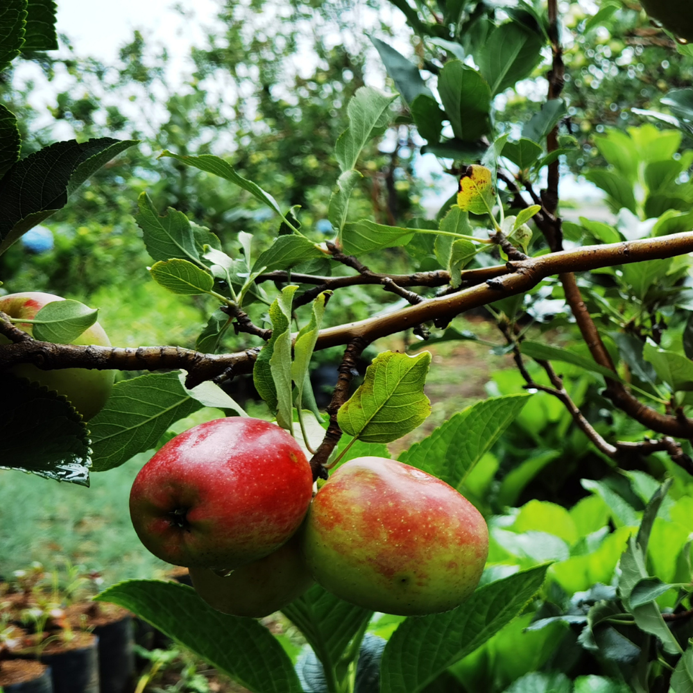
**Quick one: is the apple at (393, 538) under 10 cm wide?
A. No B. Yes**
B. Yes

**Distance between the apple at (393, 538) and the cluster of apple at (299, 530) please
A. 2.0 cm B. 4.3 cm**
B. 4.3 cm

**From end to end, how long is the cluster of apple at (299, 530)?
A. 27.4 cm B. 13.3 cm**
B. 13.3 cm

